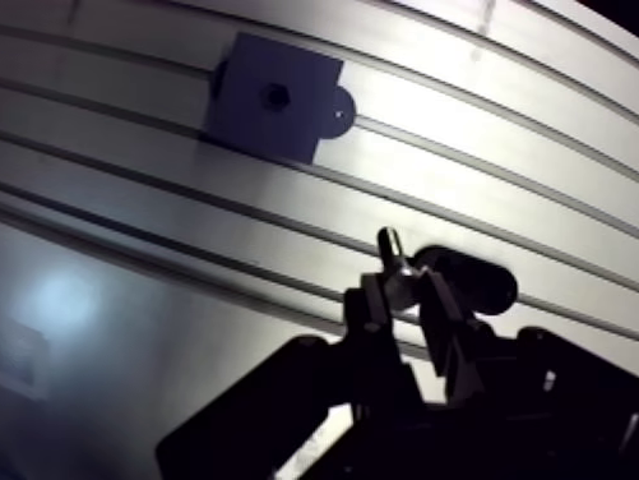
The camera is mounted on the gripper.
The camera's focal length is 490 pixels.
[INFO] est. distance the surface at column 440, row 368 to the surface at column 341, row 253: 27 centimetres
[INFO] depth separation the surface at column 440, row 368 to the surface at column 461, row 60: 22 centimetres
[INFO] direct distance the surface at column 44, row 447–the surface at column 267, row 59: 50 centimetres
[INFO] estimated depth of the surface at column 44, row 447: 48 centimetres
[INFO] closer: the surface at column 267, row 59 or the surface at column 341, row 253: The surface at column 267, row 59
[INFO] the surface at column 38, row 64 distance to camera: 37 centimetres
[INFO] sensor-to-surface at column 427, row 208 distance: 41 centimetres
